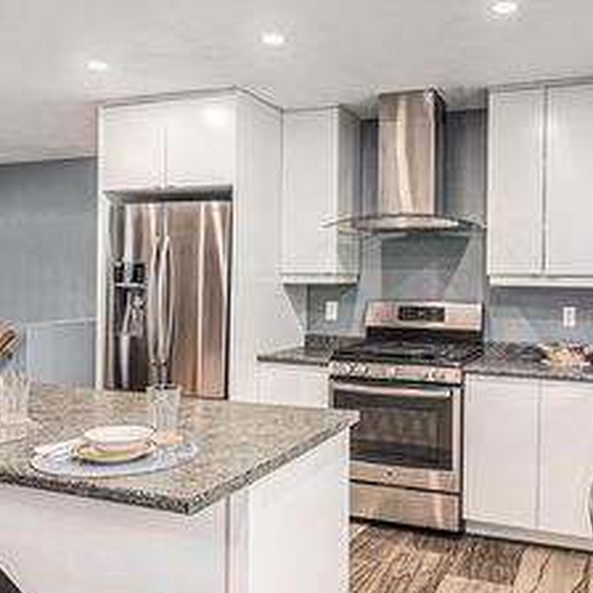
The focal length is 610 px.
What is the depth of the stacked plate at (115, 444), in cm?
144.1
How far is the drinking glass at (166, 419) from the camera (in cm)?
160.8
